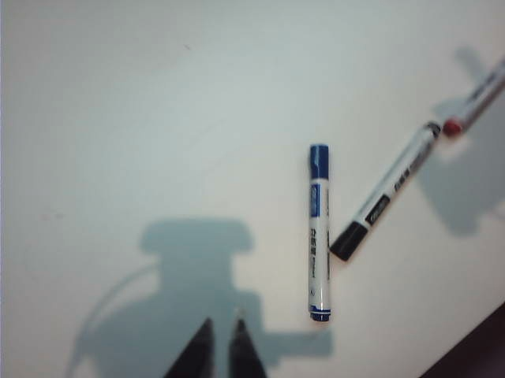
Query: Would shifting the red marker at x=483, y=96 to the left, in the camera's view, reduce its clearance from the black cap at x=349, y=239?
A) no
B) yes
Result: B
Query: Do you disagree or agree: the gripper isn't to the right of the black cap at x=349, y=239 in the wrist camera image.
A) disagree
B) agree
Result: B
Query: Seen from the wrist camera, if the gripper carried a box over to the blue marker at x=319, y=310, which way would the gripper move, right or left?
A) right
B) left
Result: A
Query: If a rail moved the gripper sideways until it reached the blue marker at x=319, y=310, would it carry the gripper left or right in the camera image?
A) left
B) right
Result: B
